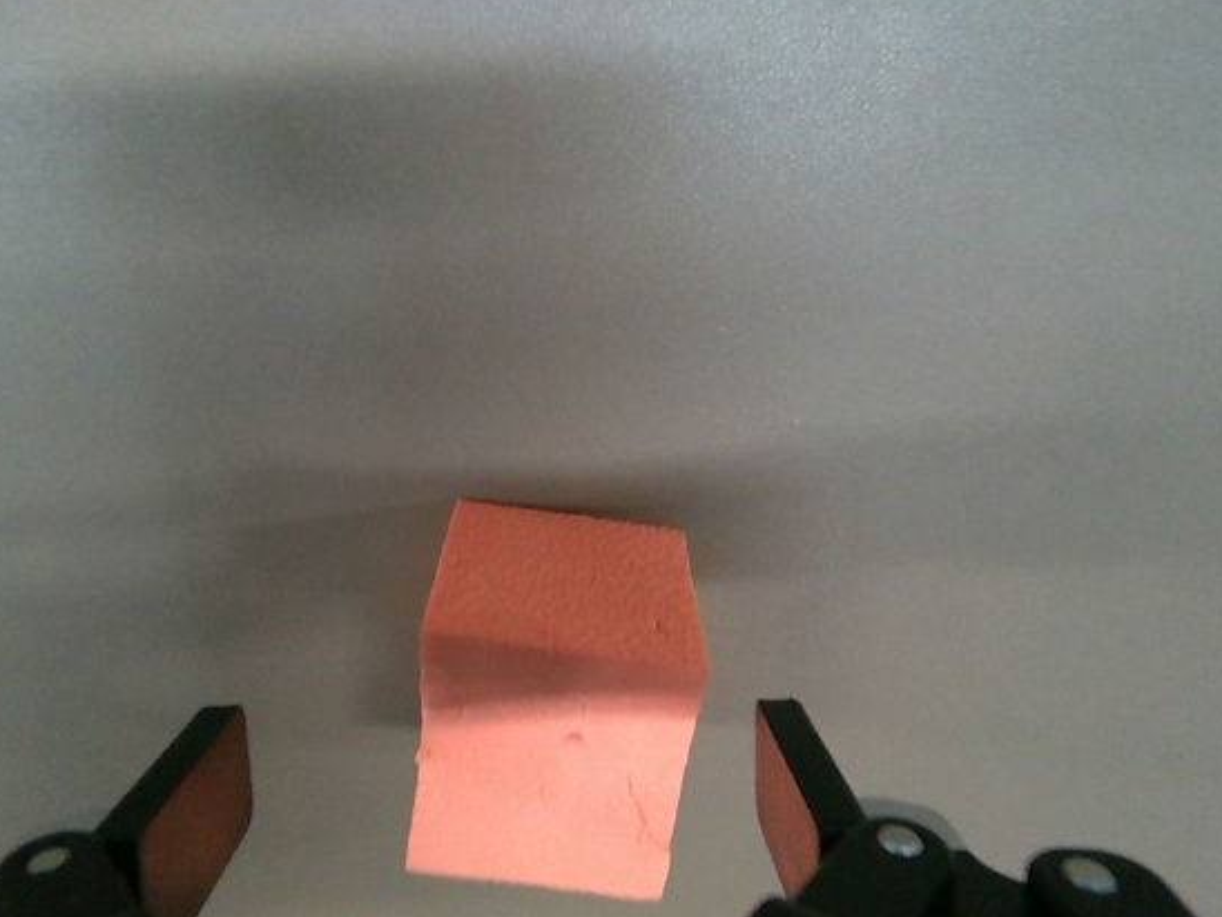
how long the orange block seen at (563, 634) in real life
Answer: About 82 mm
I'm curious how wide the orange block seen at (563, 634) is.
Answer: About 55 mm
